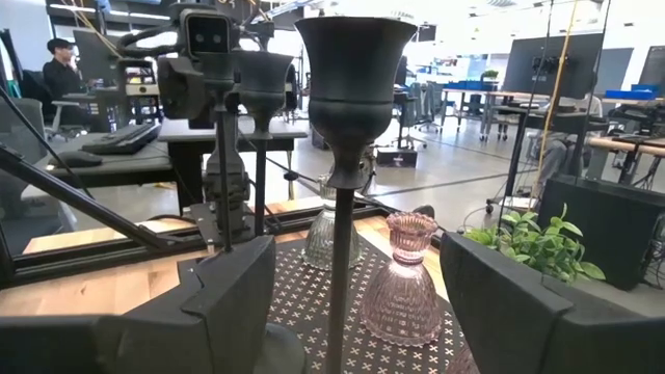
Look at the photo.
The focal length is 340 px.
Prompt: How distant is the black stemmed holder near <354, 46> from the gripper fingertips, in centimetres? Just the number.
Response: 6.0

